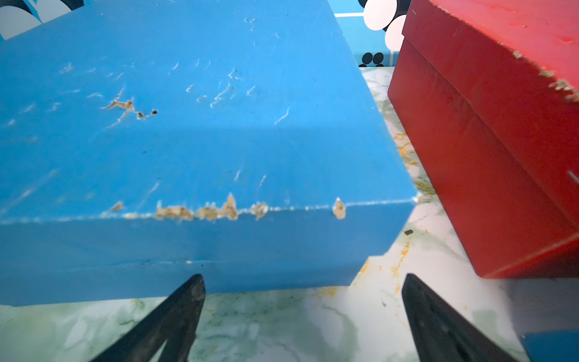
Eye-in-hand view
Would turning the camera right swing it toward or away from the blue box @ (173, 113)?
Answer: Away from
Sliding the camera sideways to centre the red shoebox, which way should it move, right or left?
Answer: Right
Placing a thin print of this photo face up on a lightbox and looking down, which side would the red shoebox appear on: left or right?
Answer: Right
